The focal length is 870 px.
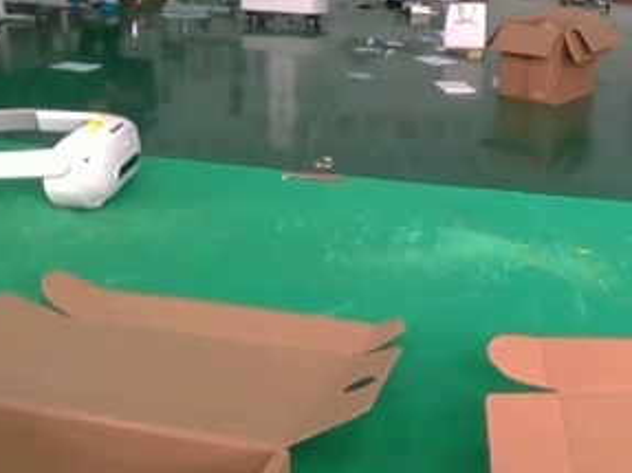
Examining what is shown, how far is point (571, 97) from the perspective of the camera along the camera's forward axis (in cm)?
415.3

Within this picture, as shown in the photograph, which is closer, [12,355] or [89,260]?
[12,355]

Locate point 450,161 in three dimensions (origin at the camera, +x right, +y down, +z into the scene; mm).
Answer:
(541, -301, 3440)

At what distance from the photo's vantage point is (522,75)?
4087 mm

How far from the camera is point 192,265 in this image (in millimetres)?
820

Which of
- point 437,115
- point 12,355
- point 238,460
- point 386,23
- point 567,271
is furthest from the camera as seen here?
point 386,23

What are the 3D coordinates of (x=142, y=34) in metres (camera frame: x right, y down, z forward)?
(-1.059, -1.261, 5.636)

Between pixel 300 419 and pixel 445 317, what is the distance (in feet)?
0.677

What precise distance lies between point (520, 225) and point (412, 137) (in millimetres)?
2891

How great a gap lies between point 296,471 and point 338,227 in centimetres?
39.5

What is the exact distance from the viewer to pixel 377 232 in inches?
34.89

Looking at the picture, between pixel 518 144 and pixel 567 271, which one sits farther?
pixel 518 144

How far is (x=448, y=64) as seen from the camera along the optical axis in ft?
16.280

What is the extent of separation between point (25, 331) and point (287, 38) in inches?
201.22

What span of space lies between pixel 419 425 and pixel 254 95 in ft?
12.654

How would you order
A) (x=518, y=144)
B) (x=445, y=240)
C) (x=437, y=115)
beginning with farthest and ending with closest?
1. (x=437, y=115)
2. (x=518, y=144)
3. (x=445, y=240)

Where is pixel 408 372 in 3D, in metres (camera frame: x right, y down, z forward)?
(0.069, 0.101, 0.638)

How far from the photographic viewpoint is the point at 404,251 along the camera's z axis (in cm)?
83.9

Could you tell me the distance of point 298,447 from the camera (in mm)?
551

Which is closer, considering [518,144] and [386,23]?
[518,144]

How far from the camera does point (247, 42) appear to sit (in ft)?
17.846

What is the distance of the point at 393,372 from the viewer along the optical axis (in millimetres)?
639

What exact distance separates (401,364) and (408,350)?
0.020 metres
